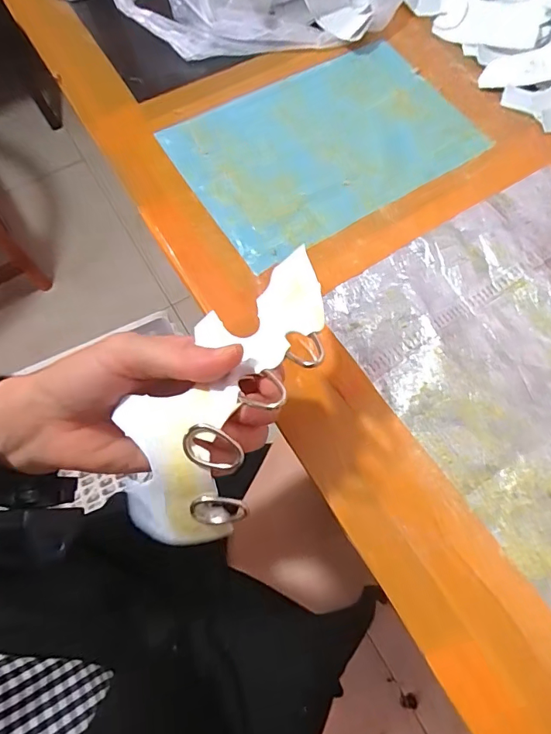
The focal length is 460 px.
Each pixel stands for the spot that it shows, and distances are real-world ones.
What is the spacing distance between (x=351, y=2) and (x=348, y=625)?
0.609 meters

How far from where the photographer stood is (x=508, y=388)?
301mm

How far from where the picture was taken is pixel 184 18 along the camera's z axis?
456 mm

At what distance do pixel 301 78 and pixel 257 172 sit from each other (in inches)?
5.00

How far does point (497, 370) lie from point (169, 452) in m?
0.223

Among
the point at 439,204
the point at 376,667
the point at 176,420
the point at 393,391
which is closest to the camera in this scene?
the point at 176,420

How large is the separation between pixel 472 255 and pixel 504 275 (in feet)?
0.093

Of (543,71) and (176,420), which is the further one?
(543,71)

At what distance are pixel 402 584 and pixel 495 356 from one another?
162 millimetres

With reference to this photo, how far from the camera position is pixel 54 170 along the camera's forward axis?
1471 millimetres

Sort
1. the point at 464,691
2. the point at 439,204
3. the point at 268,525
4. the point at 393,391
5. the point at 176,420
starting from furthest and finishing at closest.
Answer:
the point at 268,525
the point at 439,204
the point at 393,391
the point at 464,691
the point at 176,420

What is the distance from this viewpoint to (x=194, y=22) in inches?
17.44

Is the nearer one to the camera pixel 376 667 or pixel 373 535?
pixel 373 535

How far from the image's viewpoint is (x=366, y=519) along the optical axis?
0.279m

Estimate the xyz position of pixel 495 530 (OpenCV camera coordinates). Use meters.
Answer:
(0.132, 0.098, 0.269)

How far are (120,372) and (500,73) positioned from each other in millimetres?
443

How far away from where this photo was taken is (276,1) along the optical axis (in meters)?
0.462

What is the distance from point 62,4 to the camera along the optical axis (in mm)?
497

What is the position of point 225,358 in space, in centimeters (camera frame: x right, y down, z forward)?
(-2.2, -0.4, 21.5)

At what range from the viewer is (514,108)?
0.409 m

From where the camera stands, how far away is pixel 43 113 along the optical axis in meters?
1.433

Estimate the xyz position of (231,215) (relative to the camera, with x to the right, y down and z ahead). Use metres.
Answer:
(-0.035, -0.123, 0.377)

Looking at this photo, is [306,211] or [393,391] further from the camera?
[306,211]
